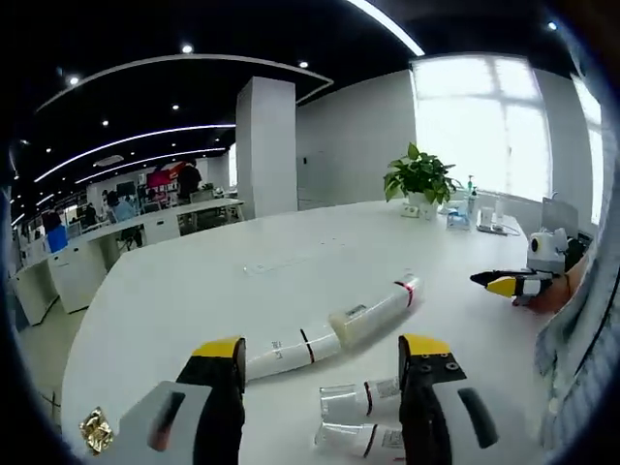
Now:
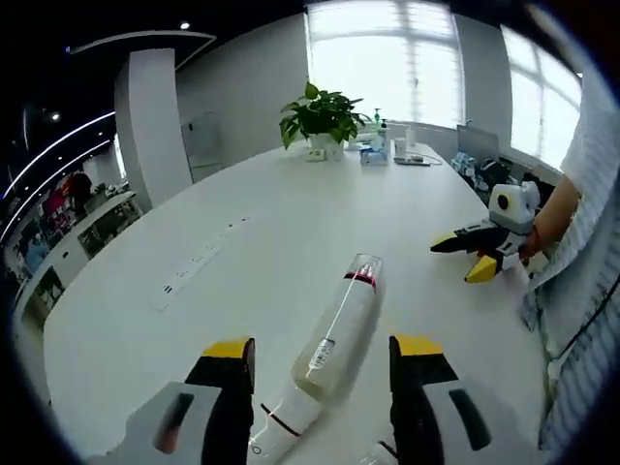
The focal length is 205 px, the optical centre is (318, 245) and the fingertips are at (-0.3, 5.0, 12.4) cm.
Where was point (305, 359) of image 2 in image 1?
[342, 310]
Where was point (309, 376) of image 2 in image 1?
[341, 319]
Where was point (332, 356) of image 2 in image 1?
[359, 322]
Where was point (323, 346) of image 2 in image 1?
[358, 308]
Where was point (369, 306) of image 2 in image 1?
[399, 309]
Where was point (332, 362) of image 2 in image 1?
[357, 328]
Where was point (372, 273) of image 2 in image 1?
[413, 285]
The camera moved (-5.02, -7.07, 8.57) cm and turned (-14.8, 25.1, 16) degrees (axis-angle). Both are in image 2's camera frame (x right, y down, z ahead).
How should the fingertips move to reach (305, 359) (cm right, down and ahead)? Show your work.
Match in image 1: (342, 310)
Lens distortion: too large to triangulate
Depth ≈ 15.1 cm
Right of the camera ≈ -1.1 cm
Down from the camera ≈ 9.5 cm
Offset = (right, down, depth) - fingertips = (-1.1, 9.5, 15.1) - (-0.3, 5.0, 12.4) = (-0.8, 4.5, 2.7) cm
Would closing now pinch that exact spot? no
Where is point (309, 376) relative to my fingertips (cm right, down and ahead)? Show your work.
Match in image 1: (341, 319)
Lens distortion: too large to triangulate
Depth ≈ 13.6 cm
Right of the camera ≈ -0.7 cm
Down from the camera ≈ 10.2 cm
Offset = (right, down, depth) - fingertips = (-0.7, 10.2, 13.6) - (-0.3, 5.0, 12.4) = (-0.4, 5.2, 1.2) cm
Would closing now pinch that exact spot? no
